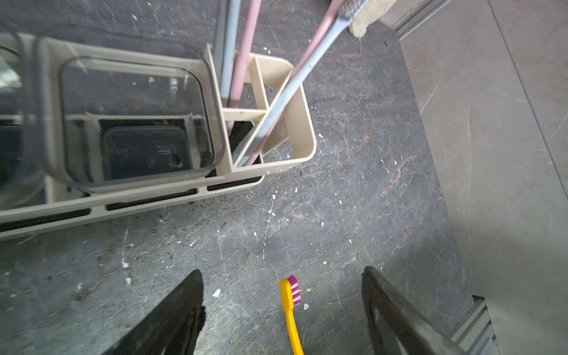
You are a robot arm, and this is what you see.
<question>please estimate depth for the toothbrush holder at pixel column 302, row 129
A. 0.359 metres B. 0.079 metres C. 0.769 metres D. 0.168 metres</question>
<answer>D</answer>
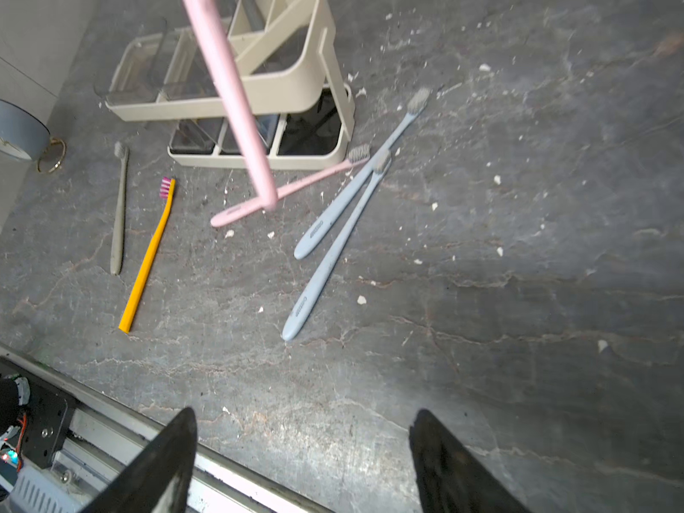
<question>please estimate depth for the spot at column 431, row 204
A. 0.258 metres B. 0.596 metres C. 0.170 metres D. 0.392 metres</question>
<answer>A</answer>
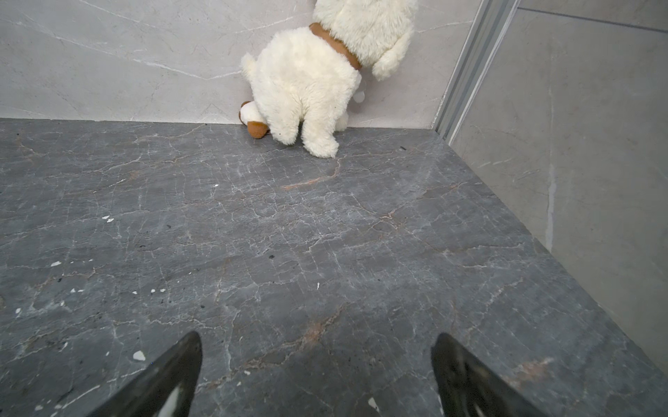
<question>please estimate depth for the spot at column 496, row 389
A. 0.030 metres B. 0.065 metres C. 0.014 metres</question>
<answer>B</answer>
